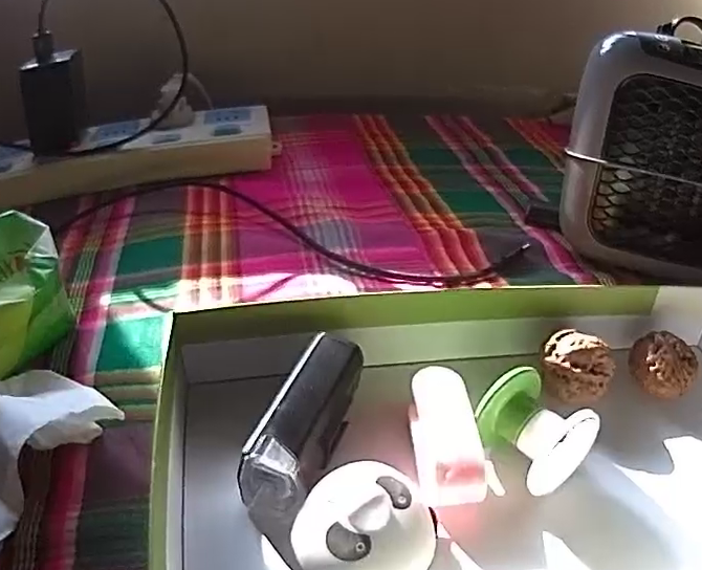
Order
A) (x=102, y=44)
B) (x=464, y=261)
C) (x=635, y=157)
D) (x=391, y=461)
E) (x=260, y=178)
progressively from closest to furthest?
(x=391, y=461), (x=635, y=157), (x=464, y=261), (x=260, y=178), (x=102, y=44)

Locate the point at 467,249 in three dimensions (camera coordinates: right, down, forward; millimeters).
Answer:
(63, -20, 350)

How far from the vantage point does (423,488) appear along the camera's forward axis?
0.195 metres

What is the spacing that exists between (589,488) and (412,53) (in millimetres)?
482

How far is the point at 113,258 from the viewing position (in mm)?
340

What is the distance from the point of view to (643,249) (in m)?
0.322

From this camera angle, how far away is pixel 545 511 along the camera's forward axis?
198 millimetres

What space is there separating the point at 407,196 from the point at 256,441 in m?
0.253

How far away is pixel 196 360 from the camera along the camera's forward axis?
0.244 meters

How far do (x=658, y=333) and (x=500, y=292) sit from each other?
0.072m

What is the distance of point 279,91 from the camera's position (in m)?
0.588

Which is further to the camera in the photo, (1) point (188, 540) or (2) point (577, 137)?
(2) point (577, 137)

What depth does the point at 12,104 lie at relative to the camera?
1.750ft

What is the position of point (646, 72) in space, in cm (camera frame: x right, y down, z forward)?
(13.7, -11.1, 28.3)

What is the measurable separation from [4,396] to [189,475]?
0.077 metres

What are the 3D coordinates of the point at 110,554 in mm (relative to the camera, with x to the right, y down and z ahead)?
(-80, 81, 185)

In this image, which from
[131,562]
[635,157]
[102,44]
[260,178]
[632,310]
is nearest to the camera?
[131,562]

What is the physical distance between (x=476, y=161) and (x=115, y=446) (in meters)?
0.339

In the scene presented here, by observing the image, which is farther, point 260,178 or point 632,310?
point 260,178

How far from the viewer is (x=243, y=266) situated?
12.93 inches

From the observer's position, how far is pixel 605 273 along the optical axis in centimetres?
33.1

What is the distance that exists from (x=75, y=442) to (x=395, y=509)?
12.8cm

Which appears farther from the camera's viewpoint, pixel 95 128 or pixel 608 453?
pixel 95 128
